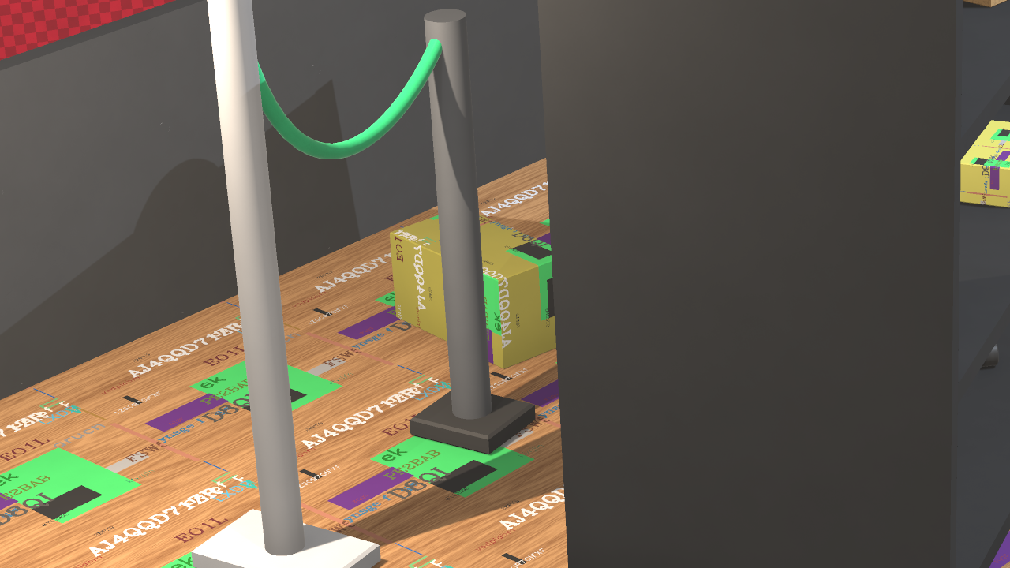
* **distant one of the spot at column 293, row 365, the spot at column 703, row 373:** The spot at column 293, row 365
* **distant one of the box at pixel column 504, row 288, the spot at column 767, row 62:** The box at pixel column 504, row 288
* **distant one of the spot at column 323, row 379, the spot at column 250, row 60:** The spot at column 323, row 379
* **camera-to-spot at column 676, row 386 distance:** 1.65 meters
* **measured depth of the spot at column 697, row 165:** 1.58 meters
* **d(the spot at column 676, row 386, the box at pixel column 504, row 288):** 0.37 meters
